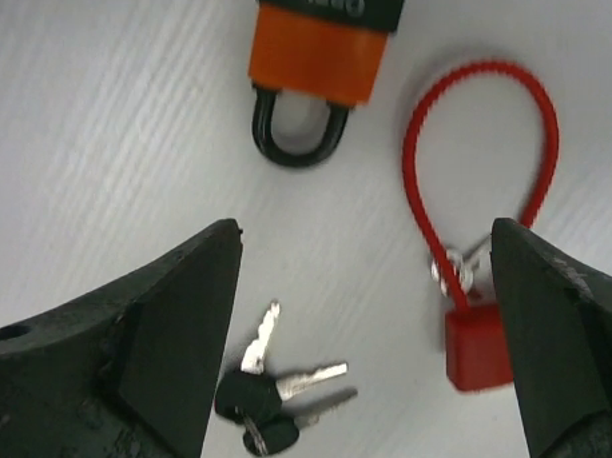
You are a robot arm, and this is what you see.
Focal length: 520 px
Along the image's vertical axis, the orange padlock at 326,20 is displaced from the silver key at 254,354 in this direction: up.
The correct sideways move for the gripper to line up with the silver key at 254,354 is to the left.
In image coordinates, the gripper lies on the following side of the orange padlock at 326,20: right.
